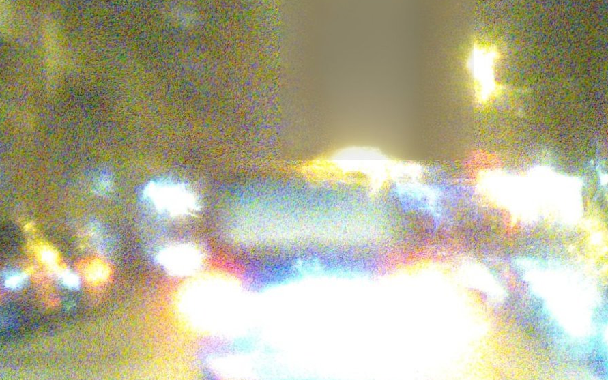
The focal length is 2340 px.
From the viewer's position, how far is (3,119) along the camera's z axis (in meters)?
46.0

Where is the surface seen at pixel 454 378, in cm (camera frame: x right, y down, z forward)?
(115, 142, 1775)

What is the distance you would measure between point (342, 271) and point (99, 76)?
5109cm

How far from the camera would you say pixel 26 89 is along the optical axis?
51.4m

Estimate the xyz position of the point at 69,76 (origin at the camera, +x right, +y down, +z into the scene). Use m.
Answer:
(-6.20, -3.00, 62.24)

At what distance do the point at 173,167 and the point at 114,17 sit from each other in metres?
5.31

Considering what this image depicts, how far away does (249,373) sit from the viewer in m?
17.6

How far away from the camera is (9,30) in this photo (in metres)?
52.9

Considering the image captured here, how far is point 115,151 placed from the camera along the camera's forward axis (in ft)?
225

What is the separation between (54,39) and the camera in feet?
197

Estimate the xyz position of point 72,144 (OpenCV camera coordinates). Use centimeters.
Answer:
(-624, -120, 6325)

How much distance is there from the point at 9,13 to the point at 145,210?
55.8 ft

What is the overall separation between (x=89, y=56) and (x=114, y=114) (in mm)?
2555

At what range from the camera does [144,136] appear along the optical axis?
226 ft

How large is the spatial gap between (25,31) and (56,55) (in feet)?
15.4

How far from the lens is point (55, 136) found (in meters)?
60.1

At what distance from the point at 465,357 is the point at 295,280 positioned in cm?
141

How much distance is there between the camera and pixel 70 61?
62444mm
